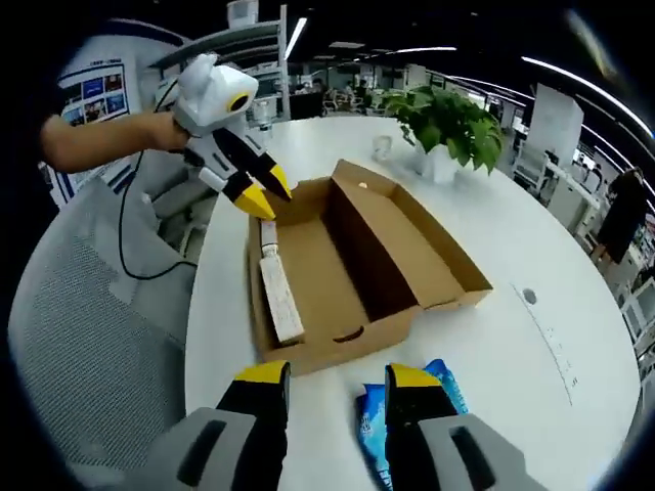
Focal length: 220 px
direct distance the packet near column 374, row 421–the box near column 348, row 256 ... 253 mm
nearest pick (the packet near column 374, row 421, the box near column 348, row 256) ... the packet
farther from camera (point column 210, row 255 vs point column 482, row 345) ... point column 210, row 255
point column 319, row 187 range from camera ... 386 mm
